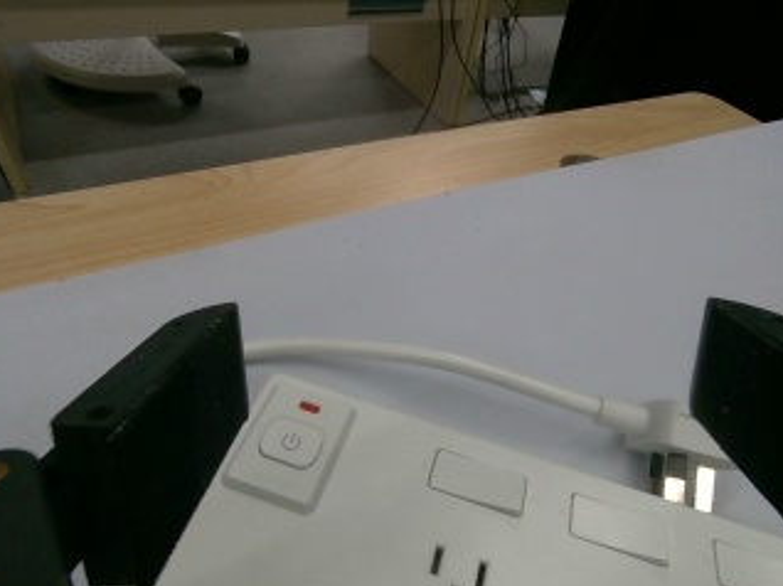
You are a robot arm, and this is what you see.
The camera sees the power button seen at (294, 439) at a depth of 6 inches.
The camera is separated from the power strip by 6 inches.
